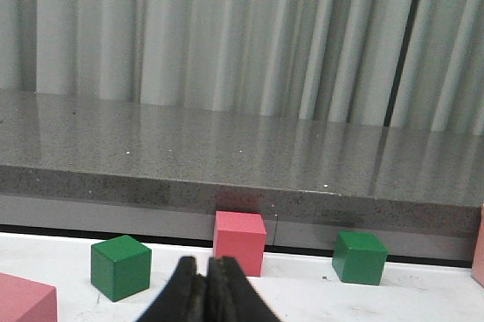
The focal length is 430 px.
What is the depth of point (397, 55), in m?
1.123
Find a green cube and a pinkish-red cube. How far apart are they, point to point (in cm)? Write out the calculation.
Green cube: pixel (360, 256), depth ≈ 52.8 cm
Pinkish-red cube: pixel (238, 242), depth ≈ 51.4 cm
Offset across the image ≈ 15.1 cm
Depth offset = 52.8 - 51.4 = 1.4 cm
Total distance = √(offset across the image² + depth offset²) = √(15.1² + 1.4²) = 15.2 cm
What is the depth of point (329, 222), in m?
0.587
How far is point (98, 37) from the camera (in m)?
1.117
